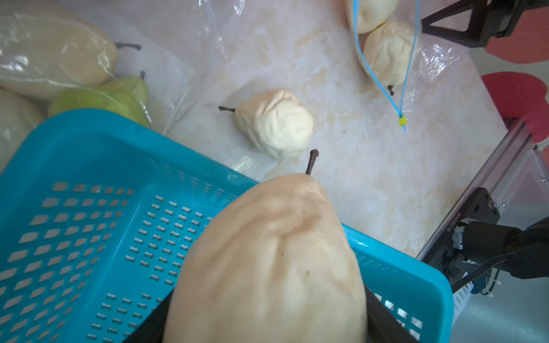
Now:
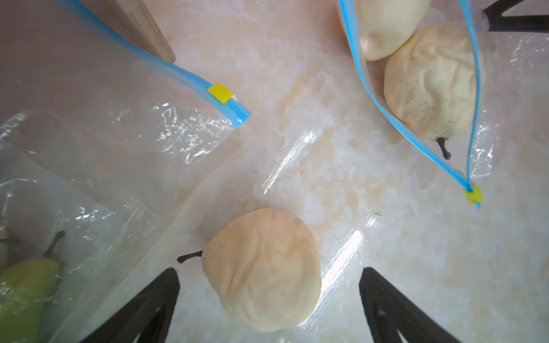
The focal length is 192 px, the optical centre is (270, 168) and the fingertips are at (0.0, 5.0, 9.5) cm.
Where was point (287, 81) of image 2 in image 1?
[304, 28]
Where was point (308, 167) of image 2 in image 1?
[307, 88]
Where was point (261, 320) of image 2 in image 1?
[277, 135]
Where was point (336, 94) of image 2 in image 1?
[333, 49]
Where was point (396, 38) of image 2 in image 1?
[375, 19]
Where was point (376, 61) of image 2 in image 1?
[362, 34]
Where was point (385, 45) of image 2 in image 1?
[368, 22]
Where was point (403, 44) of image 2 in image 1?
[378, 26]
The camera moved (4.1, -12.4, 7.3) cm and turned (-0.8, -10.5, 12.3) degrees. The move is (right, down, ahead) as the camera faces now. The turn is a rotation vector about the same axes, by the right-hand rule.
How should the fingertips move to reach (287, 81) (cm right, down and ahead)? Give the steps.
In image 1: (304, 28)
Lens distortion: small, but non-square pixels can throw off triangulation
Depth by eye ~ 19.4 cm
Right of the camera ~ 1.7 cm
Down from the camera ~ -8.2 cm
From the fingertips = (right, down, depth) - fingertips = (1.7, -8.2, 19.4) - (0.0, 5.0, 9.5) = (1.7, -13.2, 9.9) cm
Between the fingers? no
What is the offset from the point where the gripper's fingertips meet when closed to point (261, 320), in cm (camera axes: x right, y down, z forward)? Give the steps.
In image 1: (277, 135)
Lens distortion: small
Corrected for the turn = (277, 135) rotated by (0.8, 10.5, -12.3) degrees = (305, 127)
Shift in y = 127 - 320 = -193 px
Pixels from centre = 127 - 168 = -41 px
Depth = (focal length * move down - pixels from centre * move ahead) / shift = (192 * (-12.4) - (-41) * 7.3) / (-193) = (-2380.8 - (-299.3)) / (-193) = -2081.5 / (-193) = 10.8 cm
Right of the camera ~ -0.5 cm
Down from the camera ~ 8.1 cm
From the fingertips = (right, down, depth) - fingertips = (-0.5, 8.1, 10.8) - (0.0, 5.0, 9.5) = (-0.5, 3.1, 1.3) cm
Between the fingers? no
